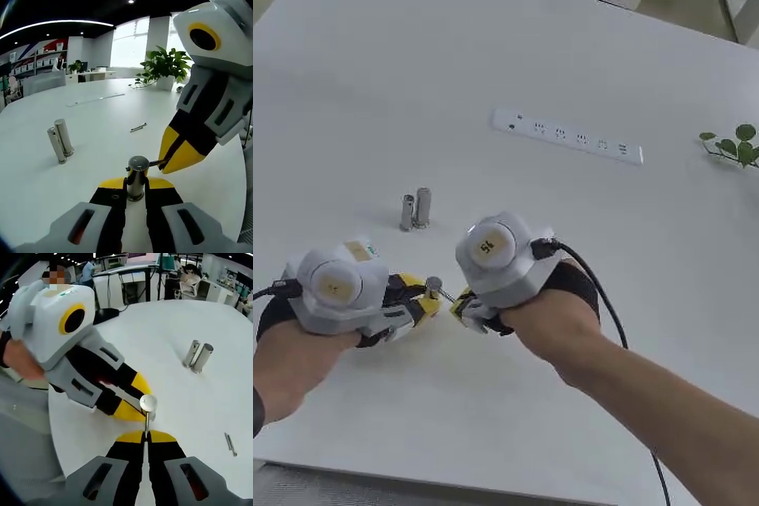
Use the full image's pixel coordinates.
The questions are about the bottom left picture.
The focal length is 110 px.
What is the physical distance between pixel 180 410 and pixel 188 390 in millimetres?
40

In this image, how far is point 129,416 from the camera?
120 millimetres

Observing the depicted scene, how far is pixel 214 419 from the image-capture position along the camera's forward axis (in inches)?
5.47

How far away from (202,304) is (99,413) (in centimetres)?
65.7

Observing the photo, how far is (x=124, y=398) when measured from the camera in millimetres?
187

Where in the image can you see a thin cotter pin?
(146,422)

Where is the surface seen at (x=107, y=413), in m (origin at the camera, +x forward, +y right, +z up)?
(0.118, -0.021, -0.037)

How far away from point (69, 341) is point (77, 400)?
5.6 centimetres

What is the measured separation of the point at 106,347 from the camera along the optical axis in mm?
128

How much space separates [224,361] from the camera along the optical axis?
194 mm

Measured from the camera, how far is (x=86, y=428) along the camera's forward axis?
0.17 meters

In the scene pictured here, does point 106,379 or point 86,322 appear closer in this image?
point 86,322

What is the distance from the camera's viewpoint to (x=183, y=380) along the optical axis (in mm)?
187

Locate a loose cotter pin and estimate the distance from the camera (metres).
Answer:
[230, 444], 0.105 metres

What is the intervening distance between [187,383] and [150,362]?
8.3cm

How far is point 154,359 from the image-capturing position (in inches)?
8.69

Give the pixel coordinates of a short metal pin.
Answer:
(149, 402)

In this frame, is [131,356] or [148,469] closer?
[148,469]

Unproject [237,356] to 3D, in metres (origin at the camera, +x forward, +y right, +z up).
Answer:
(0.195, 0.309, 0.068)
